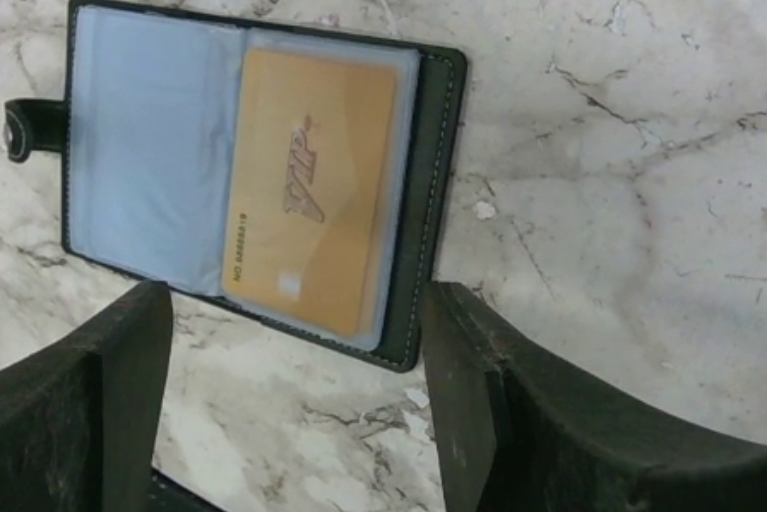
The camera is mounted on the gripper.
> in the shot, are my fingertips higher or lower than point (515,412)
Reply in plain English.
The fingertips are higher in the shot.
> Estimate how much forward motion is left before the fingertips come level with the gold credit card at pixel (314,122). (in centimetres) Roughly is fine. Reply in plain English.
Moving straight along its axis, the tool tip reaches the level of the gold credit card at pixel (314,122) after 9cm.
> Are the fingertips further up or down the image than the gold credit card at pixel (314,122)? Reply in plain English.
In the image, the fingertips appear further down.
